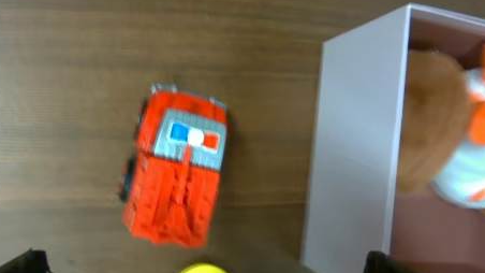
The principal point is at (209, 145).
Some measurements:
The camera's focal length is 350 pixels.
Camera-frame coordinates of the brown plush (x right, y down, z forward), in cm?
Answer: (14.8, -2.5, 22.2)
